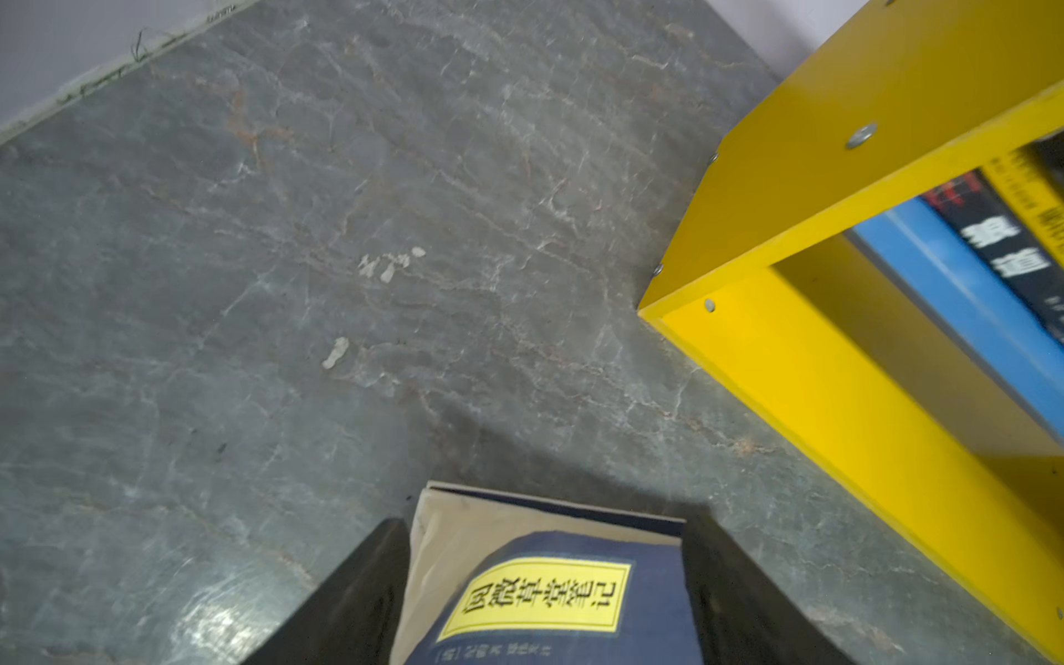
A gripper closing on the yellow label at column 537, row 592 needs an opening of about 31 millimeters.
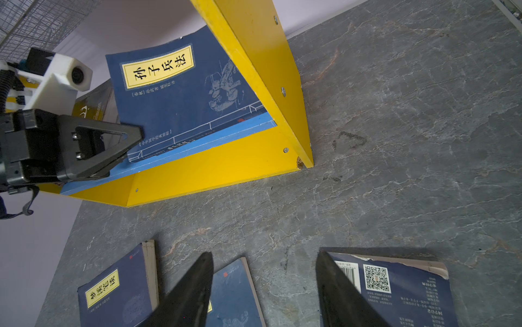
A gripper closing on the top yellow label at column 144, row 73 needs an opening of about 29 millimeters.
